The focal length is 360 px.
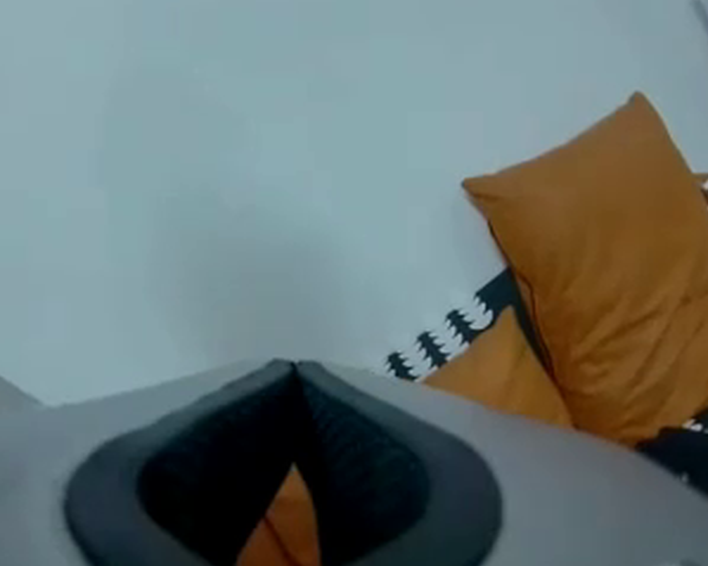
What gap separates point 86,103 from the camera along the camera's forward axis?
503mm

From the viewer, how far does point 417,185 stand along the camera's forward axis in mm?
652

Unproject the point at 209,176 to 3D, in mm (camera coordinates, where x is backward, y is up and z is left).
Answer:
(-588, 187, 262)

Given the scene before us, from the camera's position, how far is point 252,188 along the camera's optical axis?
0.607 meters

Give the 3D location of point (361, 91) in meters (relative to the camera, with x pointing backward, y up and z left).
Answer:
(-0.589, 0.348, -0.022)

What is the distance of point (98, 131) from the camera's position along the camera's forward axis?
1.722 feet

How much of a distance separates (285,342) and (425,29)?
2.203 feet

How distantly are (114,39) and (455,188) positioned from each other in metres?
0.739

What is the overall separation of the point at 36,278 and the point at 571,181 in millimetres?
1059

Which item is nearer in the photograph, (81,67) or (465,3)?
(81,67)

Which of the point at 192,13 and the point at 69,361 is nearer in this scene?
the point at 192,13

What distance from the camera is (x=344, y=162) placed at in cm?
62.0

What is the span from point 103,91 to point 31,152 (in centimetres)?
21.0

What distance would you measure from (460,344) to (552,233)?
0.255 metres

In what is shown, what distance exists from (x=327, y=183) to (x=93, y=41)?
0.560 meters

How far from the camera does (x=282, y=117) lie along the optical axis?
58.0cm

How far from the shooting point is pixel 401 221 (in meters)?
0.665

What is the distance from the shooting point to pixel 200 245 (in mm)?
620

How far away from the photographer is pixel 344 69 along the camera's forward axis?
574 millimetres

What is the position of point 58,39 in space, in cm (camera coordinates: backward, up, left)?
(-44.8, 46.5, 59.8)
